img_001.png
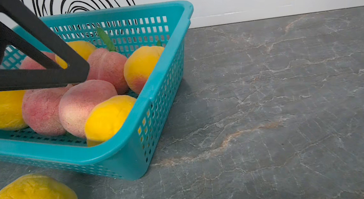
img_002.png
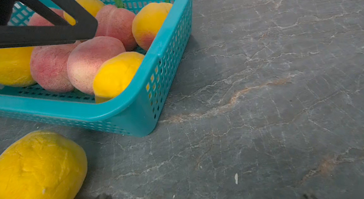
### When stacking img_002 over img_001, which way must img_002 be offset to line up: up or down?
Down.

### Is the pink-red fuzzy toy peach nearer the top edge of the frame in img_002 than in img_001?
Yes.

